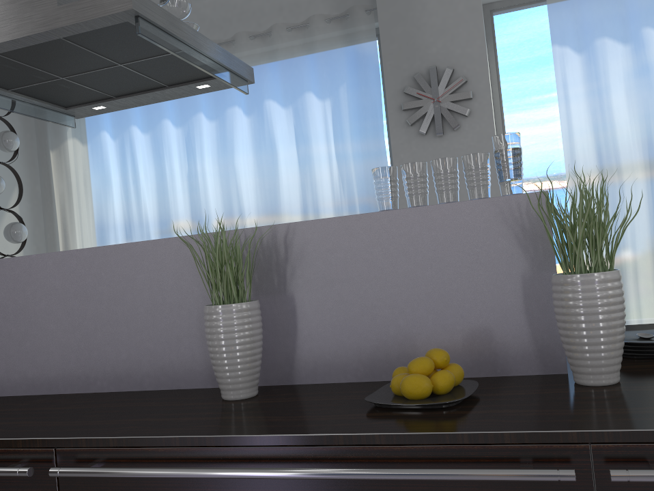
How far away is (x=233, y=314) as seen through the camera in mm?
1520

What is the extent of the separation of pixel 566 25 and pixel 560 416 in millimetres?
3814

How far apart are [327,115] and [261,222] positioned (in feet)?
3.25

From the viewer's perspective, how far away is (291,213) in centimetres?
484

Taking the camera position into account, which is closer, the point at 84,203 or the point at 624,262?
the point at 624,262

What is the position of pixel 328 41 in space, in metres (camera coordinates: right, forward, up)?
(0.01, 4.73, 1.59)

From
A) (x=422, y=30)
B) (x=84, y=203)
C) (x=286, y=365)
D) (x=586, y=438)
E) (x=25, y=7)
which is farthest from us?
(x=84, y=203)

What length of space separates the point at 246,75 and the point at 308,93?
2187mm

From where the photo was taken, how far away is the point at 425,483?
1.09 m

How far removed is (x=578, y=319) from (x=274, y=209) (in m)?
3.74

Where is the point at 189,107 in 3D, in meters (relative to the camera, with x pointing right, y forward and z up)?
(-1.16, 5.12, 1.16)

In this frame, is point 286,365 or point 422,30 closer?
point 286,365

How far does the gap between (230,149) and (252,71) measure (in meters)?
2.30

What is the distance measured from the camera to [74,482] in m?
1.32

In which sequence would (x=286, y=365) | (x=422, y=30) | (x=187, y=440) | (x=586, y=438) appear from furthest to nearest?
1. (x=422, y=30)
2. (x=286, y=365)
3. (x=187, y=440)
4. (x=586, y=438)

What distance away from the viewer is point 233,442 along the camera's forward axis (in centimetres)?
120

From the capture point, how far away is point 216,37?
511 cm

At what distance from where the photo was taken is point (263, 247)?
1.70 m

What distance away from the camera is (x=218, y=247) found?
1.61m

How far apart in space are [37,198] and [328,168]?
2839 millimetres

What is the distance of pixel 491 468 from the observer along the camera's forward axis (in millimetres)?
1054

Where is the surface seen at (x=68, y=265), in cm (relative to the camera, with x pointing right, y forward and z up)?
(-81, 190, -6)

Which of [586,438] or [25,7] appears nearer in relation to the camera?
[586,438]
